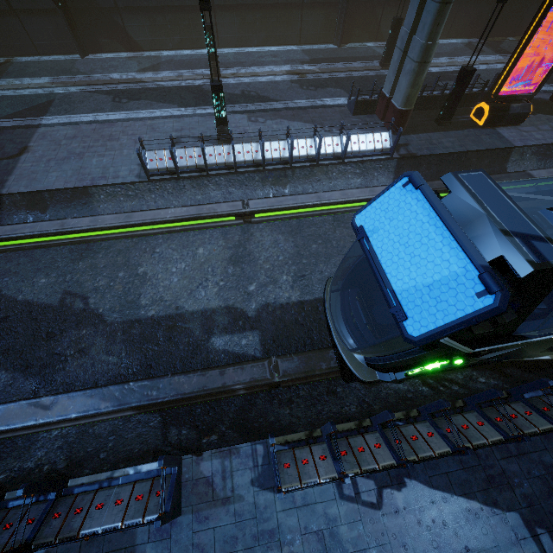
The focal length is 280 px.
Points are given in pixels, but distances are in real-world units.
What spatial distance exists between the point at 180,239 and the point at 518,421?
11.5 m

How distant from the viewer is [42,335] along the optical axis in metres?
8.73

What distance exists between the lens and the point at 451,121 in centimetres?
1414

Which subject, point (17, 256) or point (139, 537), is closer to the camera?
point (139, 537)

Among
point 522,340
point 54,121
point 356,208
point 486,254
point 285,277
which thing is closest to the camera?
point 486,254

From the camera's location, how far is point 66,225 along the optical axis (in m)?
10.4

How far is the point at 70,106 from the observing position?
14820 millimetres

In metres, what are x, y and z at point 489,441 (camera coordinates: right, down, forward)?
(4.41, 3.41, 5.73)

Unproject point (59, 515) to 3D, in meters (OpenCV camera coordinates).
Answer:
(-4.02, 4.41, 5.11)

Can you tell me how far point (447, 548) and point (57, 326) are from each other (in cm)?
1156

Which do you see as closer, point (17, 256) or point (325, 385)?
point (325, 385)

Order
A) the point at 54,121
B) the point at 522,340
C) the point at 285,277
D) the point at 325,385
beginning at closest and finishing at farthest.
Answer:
the point at 522,340 → the point at 325,385 → the point at 285,277 → the point at 54,121

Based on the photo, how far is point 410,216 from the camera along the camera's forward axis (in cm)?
431

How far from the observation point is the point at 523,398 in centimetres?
654

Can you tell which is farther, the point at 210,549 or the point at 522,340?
the point at 210,549

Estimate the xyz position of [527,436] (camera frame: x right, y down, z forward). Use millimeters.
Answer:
(4805, 3068, 5293)

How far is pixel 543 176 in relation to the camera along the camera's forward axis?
12672 mm

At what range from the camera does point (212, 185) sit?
12.0 metres

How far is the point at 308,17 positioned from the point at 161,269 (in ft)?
69.9

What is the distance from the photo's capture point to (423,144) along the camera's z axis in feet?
43.8

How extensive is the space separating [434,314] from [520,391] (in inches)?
202

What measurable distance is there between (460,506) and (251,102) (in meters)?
18.2

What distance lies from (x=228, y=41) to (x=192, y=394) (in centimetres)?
2364
